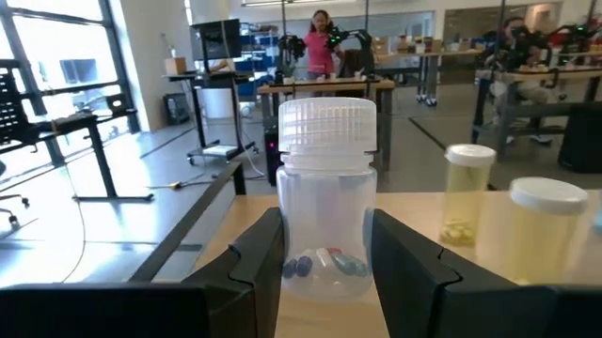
With x counting up from the image's left edge, would assigning the bottle at (326, 137)'s x to the white cap at (546, 195) by mistake give an x that is too large or too small?
too small
If this photo were flipped horizontally, which side of the white cap at (546, 195) would the bottle at (326, 137) appear on, right or left?
right
